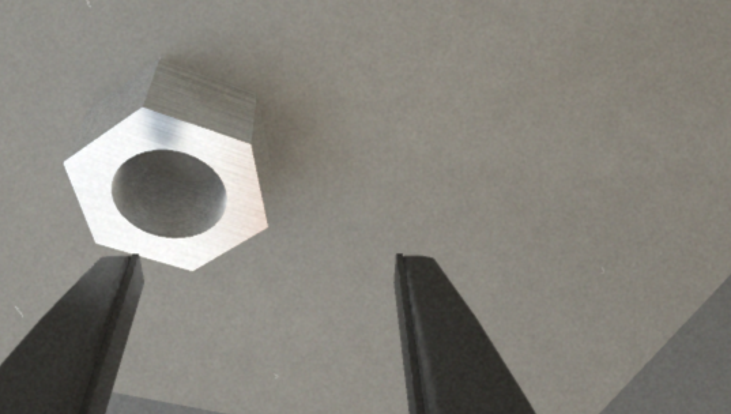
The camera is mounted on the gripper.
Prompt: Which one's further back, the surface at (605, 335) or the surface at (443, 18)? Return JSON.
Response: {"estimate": "surface at (605, 335)"}

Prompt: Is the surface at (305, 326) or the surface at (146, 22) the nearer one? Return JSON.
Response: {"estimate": "surface at (146, 22)"}

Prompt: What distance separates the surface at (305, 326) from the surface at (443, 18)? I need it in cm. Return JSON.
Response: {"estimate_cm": 10.1}

